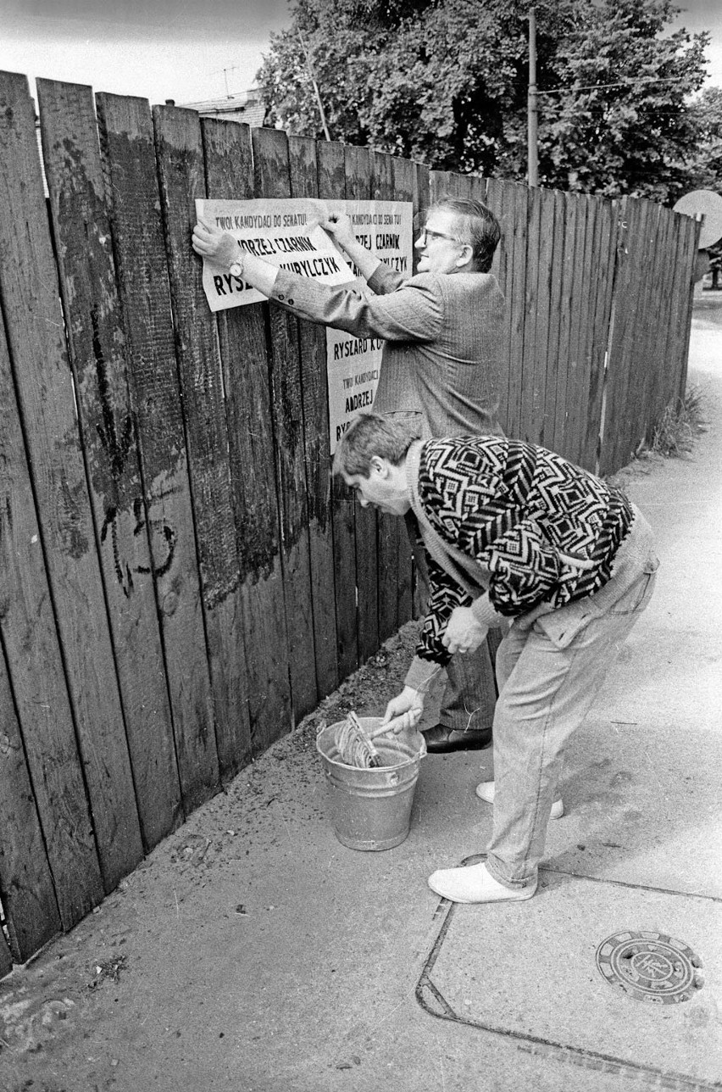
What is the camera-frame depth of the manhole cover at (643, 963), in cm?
246.7
